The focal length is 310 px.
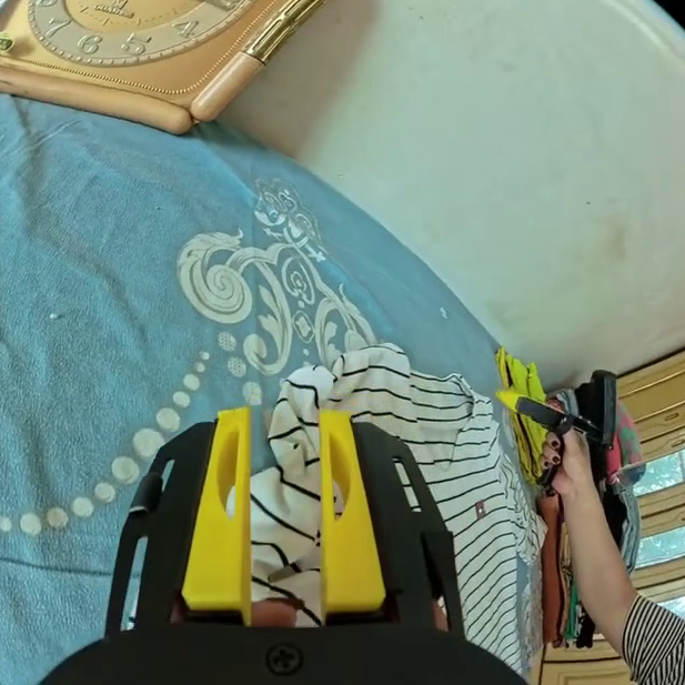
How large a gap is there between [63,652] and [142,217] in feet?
1.488

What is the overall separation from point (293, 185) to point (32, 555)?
722 mm

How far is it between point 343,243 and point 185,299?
0.417 metres

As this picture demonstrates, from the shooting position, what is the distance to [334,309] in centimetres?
53.0

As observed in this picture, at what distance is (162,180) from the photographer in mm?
380

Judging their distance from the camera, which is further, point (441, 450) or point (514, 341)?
point (514, 341)

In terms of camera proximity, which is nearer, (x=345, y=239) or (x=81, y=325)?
(x=81, y=325)

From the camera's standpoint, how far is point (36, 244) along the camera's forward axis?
213mm

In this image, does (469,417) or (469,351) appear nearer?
(469,417)

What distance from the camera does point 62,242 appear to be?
237 millimetres

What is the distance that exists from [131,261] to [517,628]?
1267 millimetres

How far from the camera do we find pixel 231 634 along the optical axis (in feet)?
0.121

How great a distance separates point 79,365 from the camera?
206 millimetres

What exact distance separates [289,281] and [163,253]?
19.1 cm

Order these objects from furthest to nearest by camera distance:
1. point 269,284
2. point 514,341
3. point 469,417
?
point 514,341 > point 469,417 > point 269,284

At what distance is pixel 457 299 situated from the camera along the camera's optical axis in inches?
46.67

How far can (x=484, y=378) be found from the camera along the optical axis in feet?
3.474

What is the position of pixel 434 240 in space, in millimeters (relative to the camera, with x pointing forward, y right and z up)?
(1020, 306, 341)

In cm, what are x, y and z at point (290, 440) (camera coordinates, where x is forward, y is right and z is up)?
(30.1, -5.1, -9.7)

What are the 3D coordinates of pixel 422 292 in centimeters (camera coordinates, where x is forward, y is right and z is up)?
(88.6, 22.4, 14.4)

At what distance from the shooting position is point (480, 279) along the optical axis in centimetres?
118.8

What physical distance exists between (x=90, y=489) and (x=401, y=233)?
1008 mm

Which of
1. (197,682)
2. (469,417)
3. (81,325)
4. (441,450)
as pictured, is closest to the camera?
(197,682)
